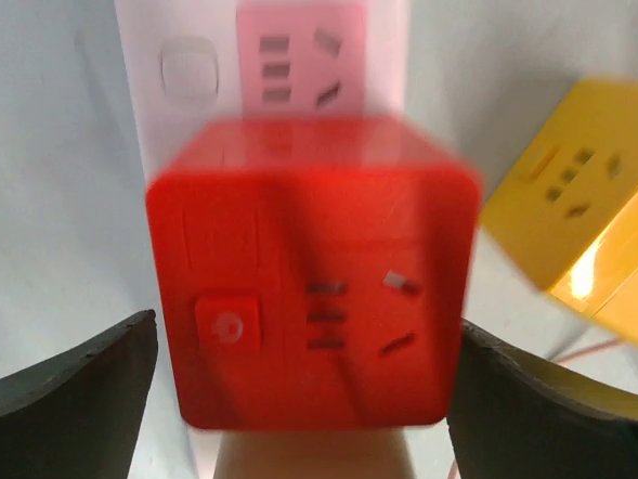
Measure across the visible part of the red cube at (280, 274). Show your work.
Actual size ≈ 5.8 cm
Opposite edges: (158, 277), (467, 270)
Size in the image = sqrt((467 - 158)^2 + (277 - 270)^2) = 309 px
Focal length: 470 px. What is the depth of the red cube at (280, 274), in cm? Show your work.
Depth = focal length * actual size / size in the image = 470 * 5.8 / 309 = 8.8 cm
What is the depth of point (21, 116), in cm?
16.6
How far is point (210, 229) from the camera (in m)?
0.08
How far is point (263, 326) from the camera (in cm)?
9.2
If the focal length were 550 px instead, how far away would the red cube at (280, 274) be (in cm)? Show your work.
Depth = focal length * actual size / size in the image = 550 * 5.8 / 309 = 10.3 cm
